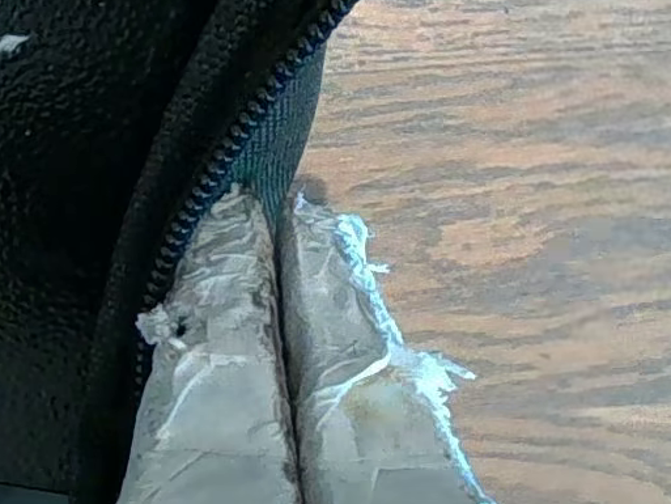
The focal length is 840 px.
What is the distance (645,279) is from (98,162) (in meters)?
0.190

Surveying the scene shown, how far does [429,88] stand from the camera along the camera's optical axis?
0.877ft

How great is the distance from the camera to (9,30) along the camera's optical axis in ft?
0.746

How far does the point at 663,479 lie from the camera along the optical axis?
13.98 inches

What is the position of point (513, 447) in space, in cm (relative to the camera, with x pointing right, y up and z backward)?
(6.6, -7.5, -33.6)

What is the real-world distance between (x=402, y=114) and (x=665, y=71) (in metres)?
0.080

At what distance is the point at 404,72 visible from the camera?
26.4cm

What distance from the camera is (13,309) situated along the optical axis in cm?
25.7

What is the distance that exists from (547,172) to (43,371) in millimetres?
176

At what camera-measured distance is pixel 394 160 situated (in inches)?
10.87

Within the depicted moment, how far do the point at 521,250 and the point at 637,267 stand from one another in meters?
0.042

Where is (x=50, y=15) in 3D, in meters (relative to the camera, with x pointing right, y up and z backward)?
(-0.079, 0.066, -0.227)

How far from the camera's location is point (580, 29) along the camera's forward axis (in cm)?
26.8

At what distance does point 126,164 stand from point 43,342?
66mm

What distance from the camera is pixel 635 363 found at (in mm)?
327

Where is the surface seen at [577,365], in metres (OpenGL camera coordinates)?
(0.086, -0.042, -0.323)

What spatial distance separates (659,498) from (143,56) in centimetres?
26.9

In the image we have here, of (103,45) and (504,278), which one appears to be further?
(504,278)

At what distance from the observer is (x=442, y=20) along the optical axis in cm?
25.9
